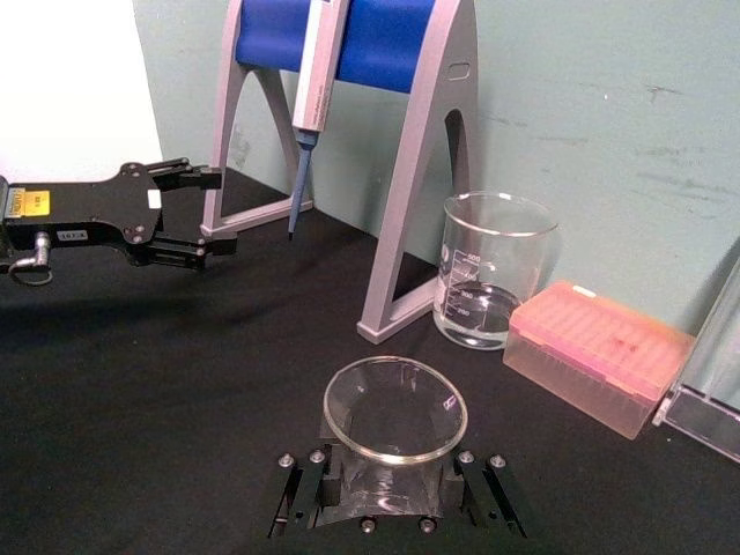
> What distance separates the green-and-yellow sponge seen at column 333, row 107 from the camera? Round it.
This photo doesn't show any green-and-yellow sponge.
> Point to the table.
column 257, row 278
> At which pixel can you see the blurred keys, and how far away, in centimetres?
I can't tell, because I don't see any blurred keys.
